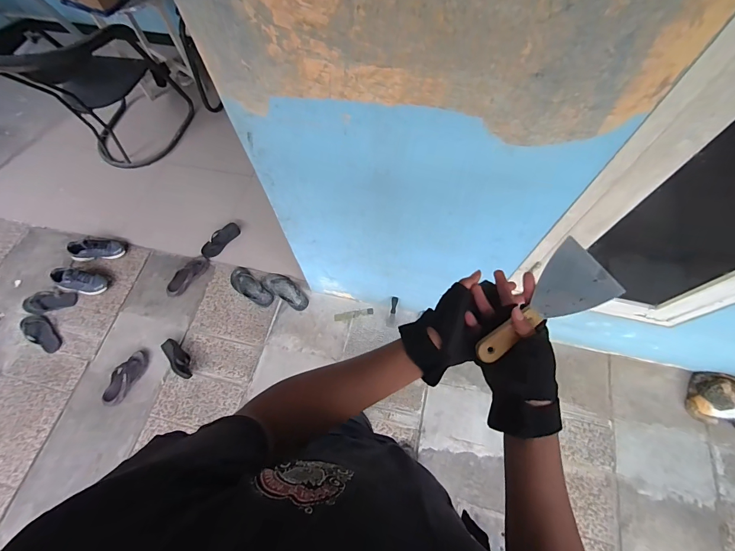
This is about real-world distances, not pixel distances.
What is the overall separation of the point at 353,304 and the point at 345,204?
835mm

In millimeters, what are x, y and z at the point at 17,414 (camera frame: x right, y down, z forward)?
(-1697, 676, 1659)

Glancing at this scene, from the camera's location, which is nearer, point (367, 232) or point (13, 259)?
point (367, 232)

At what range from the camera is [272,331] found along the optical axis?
1.758 metres

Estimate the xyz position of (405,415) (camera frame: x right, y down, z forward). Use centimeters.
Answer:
(17.5, 64.3, 156.7)

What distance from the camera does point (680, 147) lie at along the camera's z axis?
626mm

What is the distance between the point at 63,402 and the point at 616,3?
2.375 metres

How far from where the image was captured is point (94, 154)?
2239mm

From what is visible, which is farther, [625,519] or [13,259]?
[13,259]

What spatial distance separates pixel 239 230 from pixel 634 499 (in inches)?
89.65

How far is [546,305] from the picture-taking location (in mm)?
444

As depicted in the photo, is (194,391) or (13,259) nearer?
(194,391)

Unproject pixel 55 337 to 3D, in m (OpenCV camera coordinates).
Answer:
(-1.609, 0.322, 1.768)

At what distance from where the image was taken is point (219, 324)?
1791mm

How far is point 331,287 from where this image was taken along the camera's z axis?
166.5cm

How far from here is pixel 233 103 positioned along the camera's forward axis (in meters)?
0.768

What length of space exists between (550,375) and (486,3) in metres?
0.533

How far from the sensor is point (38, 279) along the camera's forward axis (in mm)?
1939

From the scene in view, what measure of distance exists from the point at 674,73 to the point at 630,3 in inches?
5.52

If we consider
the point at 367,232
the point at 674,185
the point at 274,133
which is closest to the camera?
the point at 274,133

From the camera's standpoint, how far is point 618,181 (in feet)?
2.379

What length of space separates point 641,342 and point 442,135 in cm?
139.8

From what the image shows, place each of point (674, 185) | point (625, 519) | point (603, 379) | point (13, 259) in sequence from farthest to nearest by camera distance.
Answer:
1. point (674, 185)
2. point (13, 259)
3. point (603, 379)
4. point (625, 519)
